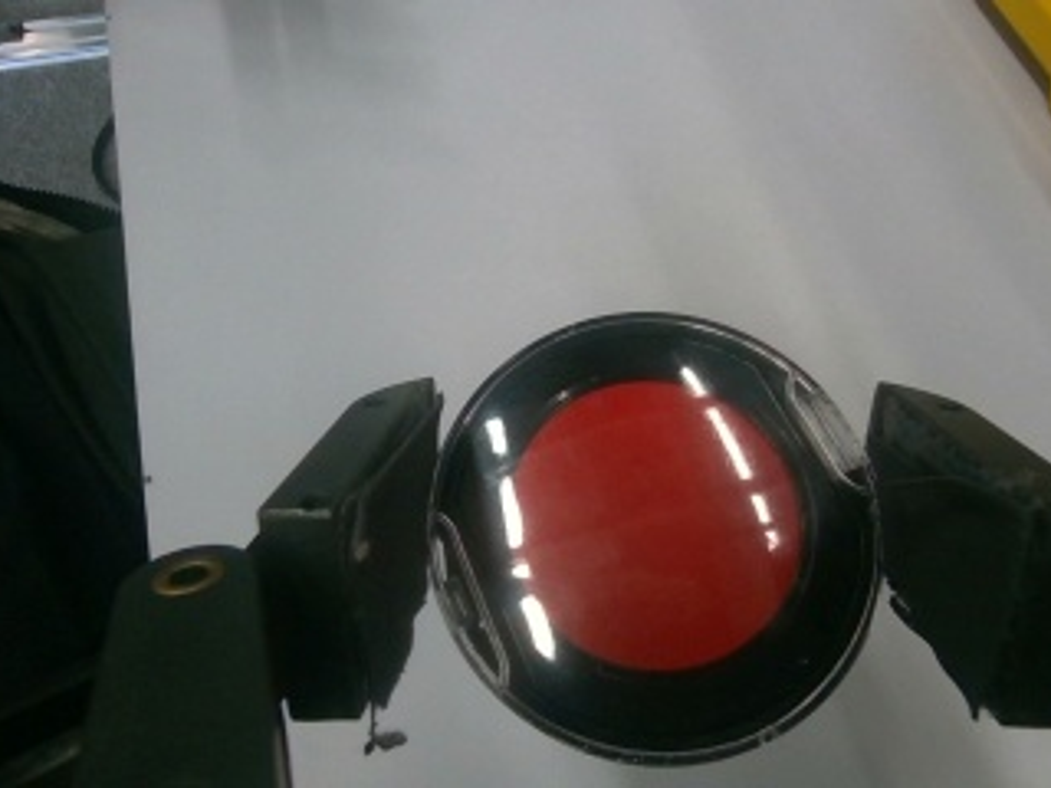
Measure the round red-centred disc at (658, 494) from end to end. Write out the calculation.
Actual span: about 3.3 cm
Edge pixels: (658, 382), (658, 668)
Apparent span = 668 - 382 = 286 px
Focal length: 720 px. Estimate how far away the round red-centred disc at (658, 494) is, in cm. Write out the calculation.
Depth = focal length * actual span / apparent span = 720 * 3.3 / 286 = 8.3 cm
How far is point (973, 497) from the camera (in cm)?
7.4
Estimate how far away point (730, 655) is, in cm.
8.2
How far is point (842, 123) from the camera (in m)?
0.27
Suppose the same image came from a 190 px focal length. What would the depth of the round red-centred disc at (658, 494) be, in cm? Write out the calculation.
Depth = focal length * actual span / apparent span = 190 * 3.3 / 286 = 2.2 cm
